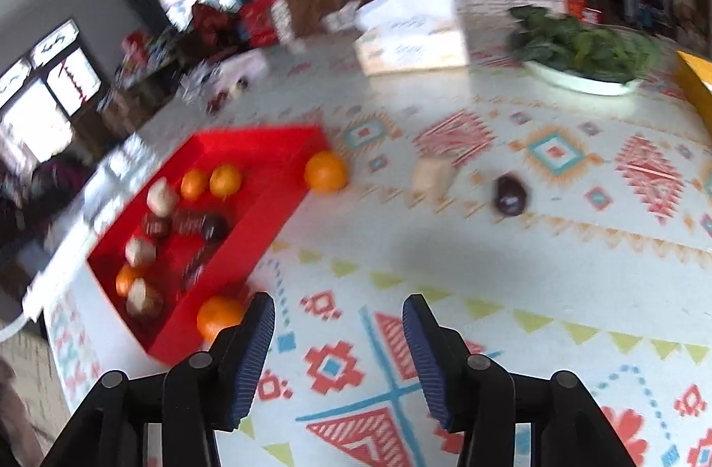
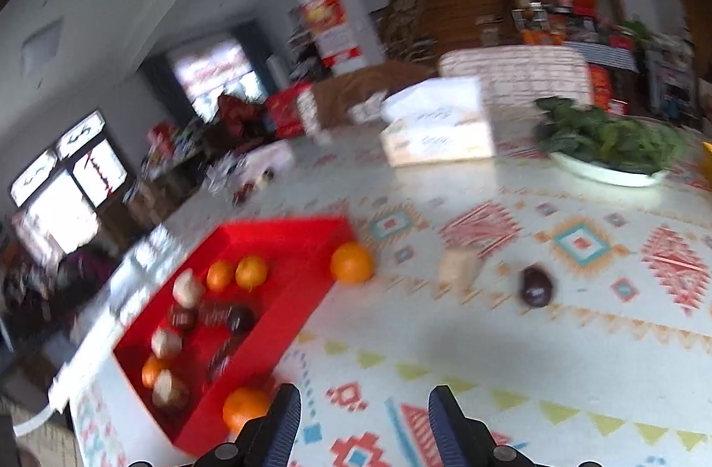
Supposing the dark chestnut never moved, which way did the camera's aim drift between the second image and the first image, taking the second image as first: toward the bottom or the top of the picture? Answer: the bottom
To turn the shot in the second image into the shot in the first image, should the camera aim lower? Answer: yes
